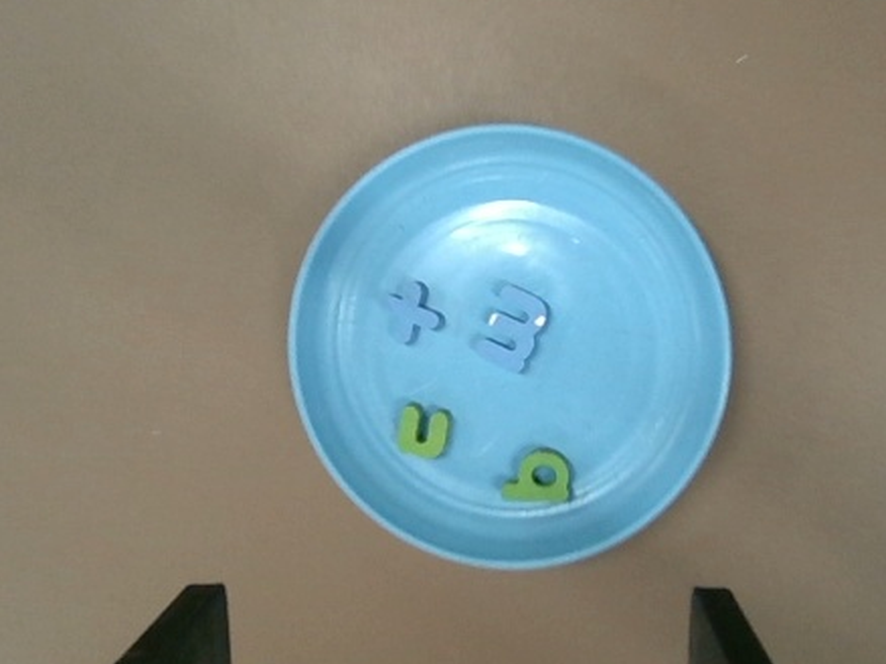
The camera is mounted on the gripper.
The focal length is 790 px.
Point to the blue plate.
[664, 266]
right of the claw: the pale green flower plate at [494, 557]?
pale green flower plate not found
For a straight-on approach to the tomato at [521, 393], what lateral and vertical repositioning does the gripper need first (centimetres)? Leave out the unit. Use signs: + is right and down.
tomato not visible
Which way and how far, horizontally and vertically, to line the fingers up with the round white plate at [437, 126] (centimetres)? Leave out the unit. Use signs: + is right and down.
can't see any round white plate
